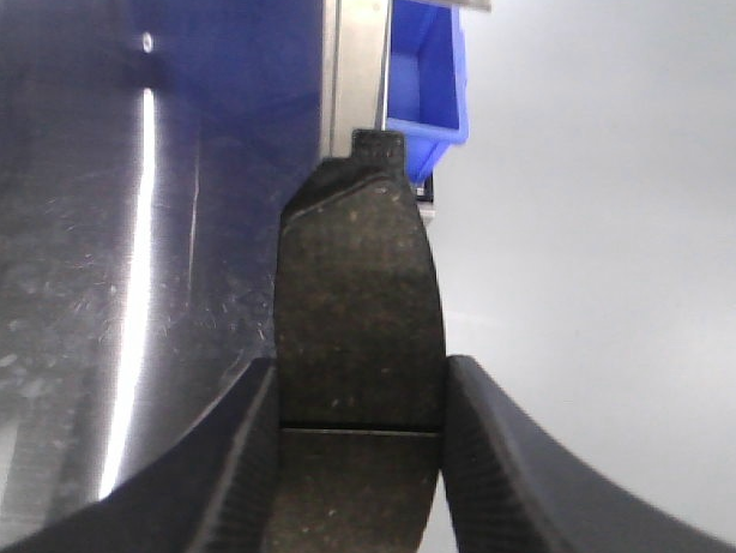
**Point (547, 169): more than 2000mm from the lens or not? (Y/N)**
N.

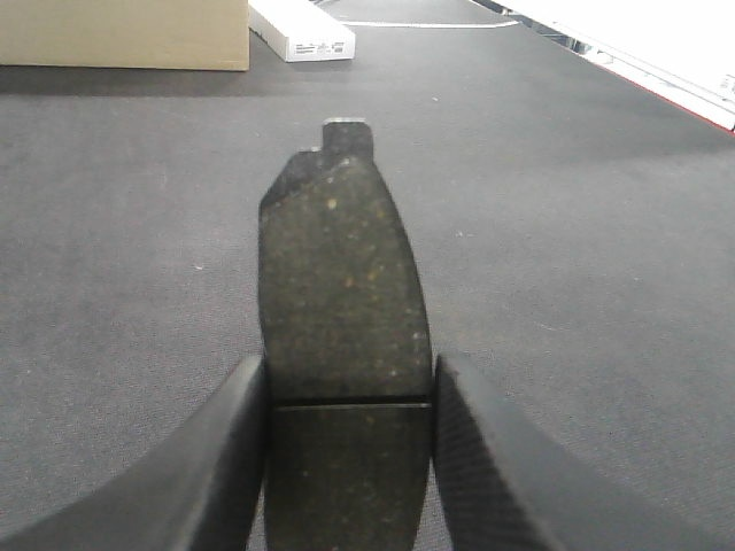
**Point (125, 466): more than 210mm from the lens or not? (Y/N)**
Y.

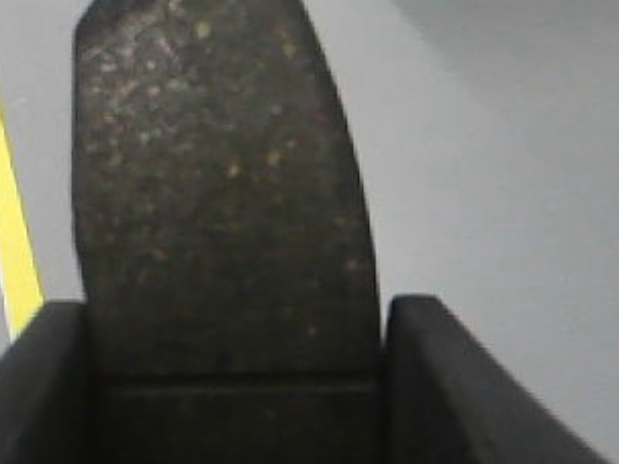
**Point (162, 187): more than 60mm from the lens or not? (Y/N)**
Y.

